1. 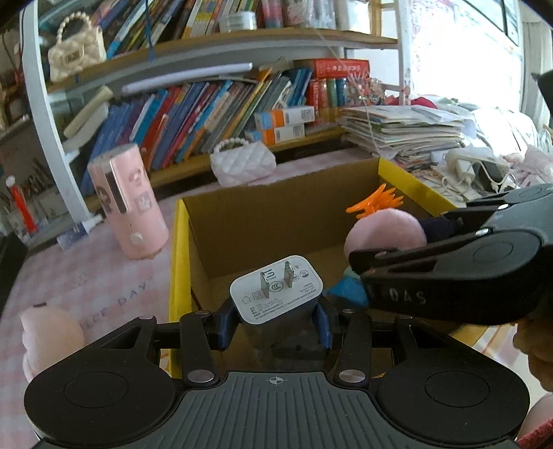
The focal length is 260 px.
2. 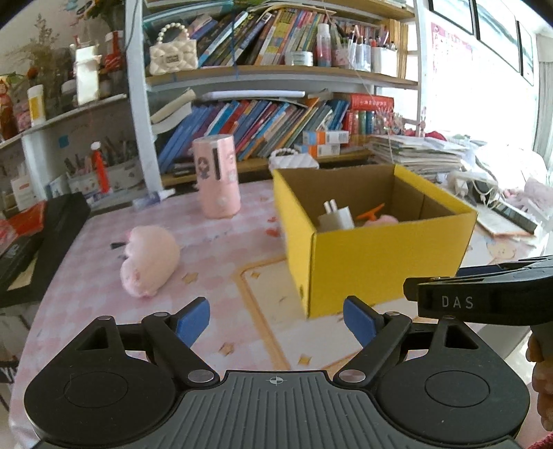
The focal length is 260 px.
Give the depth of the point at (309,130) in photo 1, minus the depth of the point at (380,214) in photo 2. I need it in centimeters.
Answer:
15.7 centimetres.
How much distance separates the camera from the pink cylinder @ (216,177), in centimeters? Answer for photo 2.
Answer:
48.1 centimetres.
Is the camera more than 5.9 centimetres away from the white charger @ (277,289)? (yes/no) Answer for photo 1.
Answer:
Yes.
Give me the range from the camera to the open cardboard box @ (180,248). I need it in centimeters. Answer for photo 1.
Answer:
18.8 centimetres.
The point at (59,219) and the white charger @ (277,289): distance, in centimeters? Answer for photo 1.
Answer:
73.1 centimetres.
